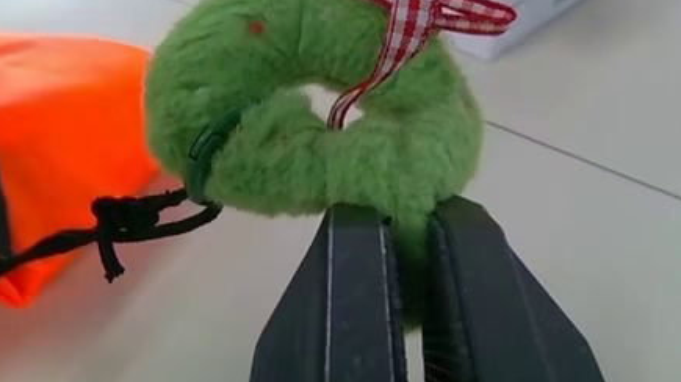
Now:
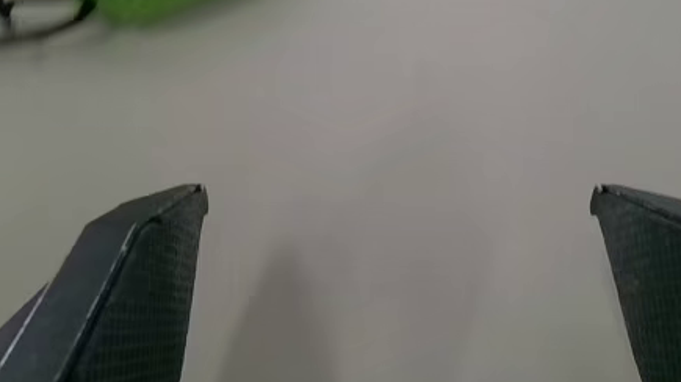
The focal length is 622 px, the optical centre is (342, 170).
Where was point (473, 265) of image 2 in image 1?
out of view
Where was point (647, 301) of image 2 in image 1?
on the gripper
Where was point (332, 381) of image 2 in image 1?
out of view
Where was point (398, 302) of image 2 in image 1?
out of view
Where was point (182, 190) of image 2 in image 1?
on the gripper
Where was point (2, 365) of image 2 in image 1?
on the gripper
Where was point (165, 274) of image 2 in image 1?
on the gripper
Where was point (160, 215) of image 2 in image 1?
on the gripper
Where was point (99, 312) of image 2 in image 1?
on the gripper
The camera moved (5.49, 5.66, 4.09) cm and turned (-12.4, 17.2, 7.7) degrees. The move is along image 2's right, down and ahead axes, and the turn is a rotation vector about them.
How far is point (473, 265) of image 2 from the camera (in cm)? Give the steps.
Same point in image 1: out of view, so can't triangulate
Estimated depth ~ 13.1 cm
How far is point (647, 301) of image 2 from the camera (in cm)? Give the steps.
Same point in image 1: it moves with the camera, so can't triangulate
Estimated depth ~ 8.3 cm
